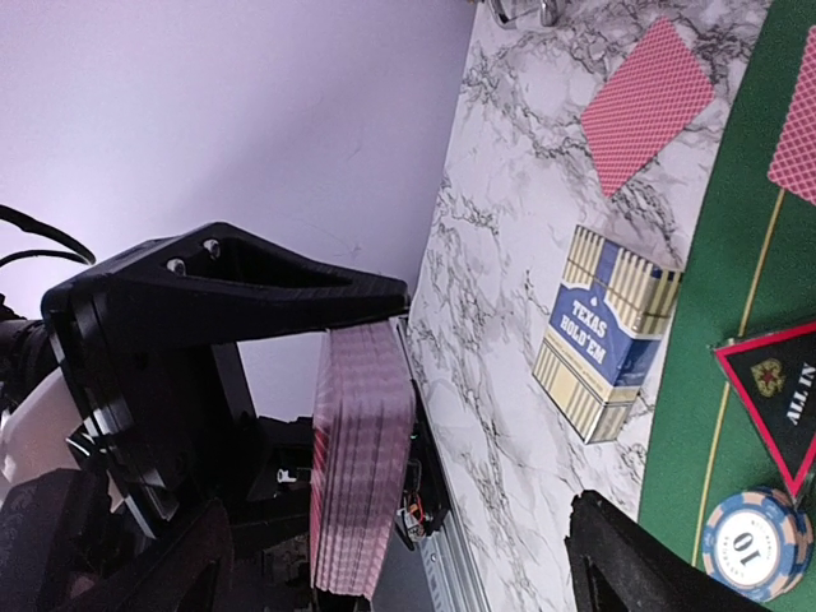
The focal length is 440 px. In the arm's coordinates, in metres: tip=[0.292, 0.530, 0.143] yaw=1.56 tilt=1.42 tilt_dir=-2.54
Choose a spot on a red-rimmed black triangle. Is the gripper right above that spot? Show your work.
Red-rimmed black triangle: pixel (769, 369)
Going straight down, the gripper lands at: (402, 525)
Error right in the picture ~ 0.033 m
Error up in the picture ~ 0.031 m
Picture right, in the arm's axes = (cos(yaw), sin(yaw)) = (cos(1.56), sin(1.56)) = (0.011, 1.000)
Picture up, in the arm's axes = (-sin(yaw), cos(yaw)) = (-1.000, 0.011)
Move = error right * picture right + error up * picture up = 0.033 * (0.011, 1.000) + 0.031 * (-1.000, 0.011) = (-0.031, 0.033) m
Target = tip + move = (0.292, 0.530) + (-0.031, 0.033) = (0.261, 0.563) m
Distance to move = sqrt((-0.031)**2 + 0.033**2) = 0.045 m
Lined up (within 0.02 m)? 0.045 >= 0.02, so no
